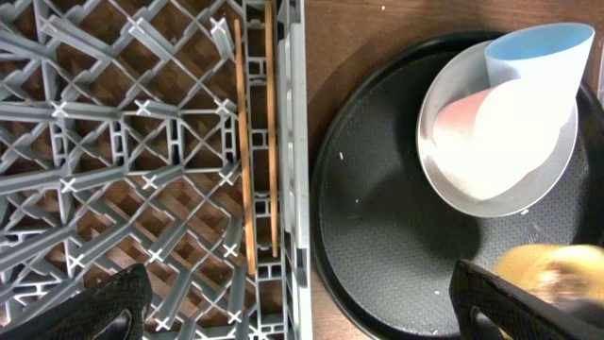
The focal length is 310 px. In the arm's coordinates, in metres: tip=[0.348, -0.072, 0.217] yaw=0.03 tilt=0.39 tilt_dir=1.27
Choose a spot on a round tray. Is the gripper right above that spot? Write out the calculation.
Round tray: at (393, 236)
Where the gripper would land: (273, 185)
Gap right in the image ≈ 0.133 m
Gap up in the image ≈ -0.061 m
Image right, in the arm's axes = (cos(yaw), sin(yaw)) = (cos(0.03), sin(0.03)) = (1.000, 0.030)
Image up, in the arm's axes = (-sin(yaw), cos(yaw)) = (-0.030, 1.000)
Move = gap right × image right + gap up × image up = 0.133 × (1.000, 0.030) + (-0.061) × (-0.030, 1.000) = (0.135, -0.057) m
Goal = tip + move = (0.348, -0.072) + (0.135, -0.057) = (0.483, -0.129) m
Distance to move = √(0.135² + (-0.057)²) = 0.147 m
Lined up (within 0.02 m)? 0.147 ≥ 0.02, so no
